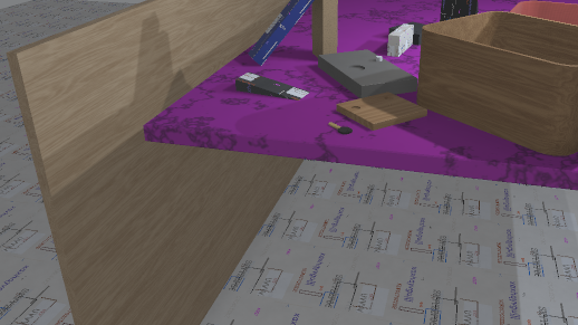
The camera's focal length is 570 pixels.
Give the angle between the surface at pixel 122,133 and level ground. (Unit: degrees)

~90°

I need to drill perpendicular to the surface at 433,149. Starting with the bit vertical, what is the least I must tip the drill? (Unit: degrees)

~0°

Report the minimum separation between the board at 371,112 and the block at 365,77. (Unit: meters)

~0.012 m

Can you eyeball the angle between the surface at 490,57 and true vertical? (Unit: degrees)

~0°

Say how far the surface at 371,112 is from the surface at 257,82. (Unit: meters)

~0.248 m

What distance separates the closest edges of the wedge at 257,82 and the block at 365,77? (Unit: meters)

~0.071 m

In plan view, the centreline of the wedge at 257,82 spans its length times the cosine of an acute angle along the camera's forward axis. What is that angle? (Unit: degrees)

~62°

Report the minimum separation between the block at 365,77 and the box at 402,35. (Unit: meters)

~0.062 m

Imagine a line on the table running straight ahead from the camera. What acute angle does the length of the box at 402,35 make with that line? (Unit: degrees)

~27°

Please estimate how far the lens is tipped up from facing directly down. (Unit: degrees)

~63°

